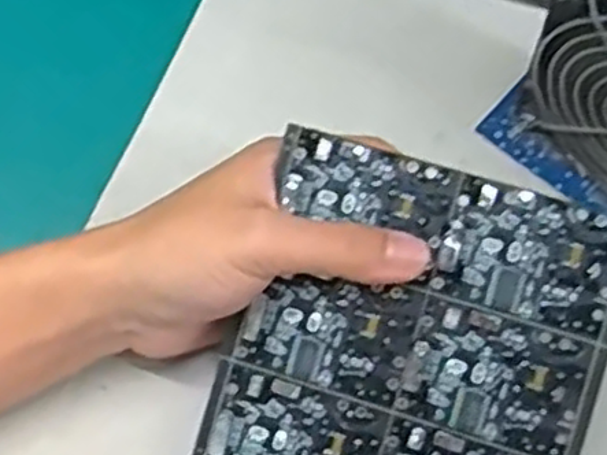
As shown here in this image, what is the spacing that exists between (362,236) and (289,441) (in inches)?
3.41

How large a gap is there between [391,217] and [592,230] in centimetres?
7.4

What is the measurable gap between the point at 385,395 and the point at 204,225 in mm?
94

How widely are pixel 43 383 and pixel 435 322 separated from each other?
0.158 metres

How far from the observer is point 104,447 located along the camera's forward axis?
0.366 m

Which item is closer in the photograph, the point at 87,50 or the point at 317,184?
the point at 317,184

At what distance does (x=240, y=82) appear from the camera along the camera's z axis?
429 mm

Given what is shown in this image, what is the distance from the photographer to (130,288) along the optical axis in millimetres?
319

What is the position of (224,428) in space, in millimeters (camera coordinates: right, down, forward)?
(-31, 78, 342)

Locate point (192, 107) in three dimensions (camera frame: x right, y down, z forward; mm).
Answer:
(-54, -58, 423)

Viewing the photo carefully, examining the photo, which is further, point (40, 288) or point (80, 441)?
point (80, 441)

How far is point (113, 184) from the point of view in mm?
408

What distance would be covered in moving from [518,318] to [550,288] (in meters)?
0.016

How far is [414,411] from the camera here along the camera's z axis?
1.088ft

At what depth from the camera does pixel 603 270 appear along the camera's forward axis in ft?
1.050

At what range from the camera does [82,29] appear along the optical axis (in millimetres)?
444

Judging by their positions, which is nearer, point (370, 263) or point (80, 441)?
point (370, 263)

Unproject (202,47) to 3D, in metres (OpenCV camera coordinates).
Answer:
(-0.051, -0.090, 0.435)

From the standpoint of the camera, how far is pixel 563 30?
33.5 centimetres

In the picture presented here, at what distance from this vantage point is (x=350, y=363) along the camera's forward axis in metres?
0.335

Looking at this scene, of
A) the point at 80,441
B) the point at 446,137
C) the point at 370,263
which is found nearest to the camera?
the point at 370,263

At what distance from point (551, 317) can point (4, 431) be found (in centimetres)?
22.8

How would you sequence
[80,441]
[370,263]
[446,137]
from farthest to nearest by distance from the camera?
1. [446,137]
2. [80,441]
3. [370,263]
